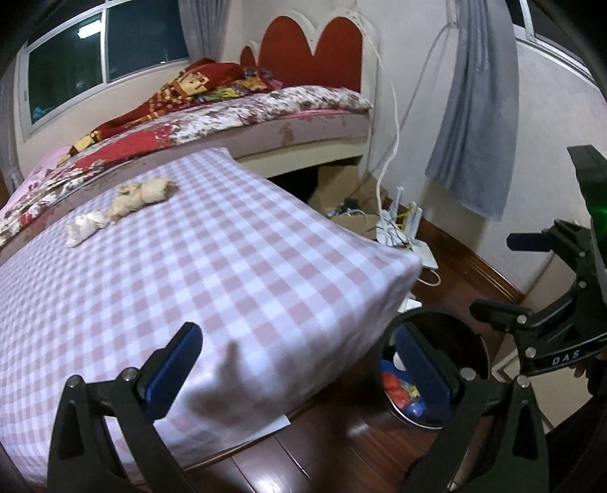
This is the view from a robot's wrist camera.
[INFO] the bed located at 288,114 vs the spot at 173,124 nearer: the spot at 173,124
[INFO] the spot at 290,366 distance from viewpoint: 15 cm
[INFO] the checked mattress located at 197,273 distance to camera: 20 cm
[INFO] spatial distance the checked mattress located at 197,273 to the bed located at 288,114: 67 cm
[INFO] distance camera to the spot at 344,401: 48 cm
[INFO] the spot at 180,98 distance from viewpoint: 102 cm
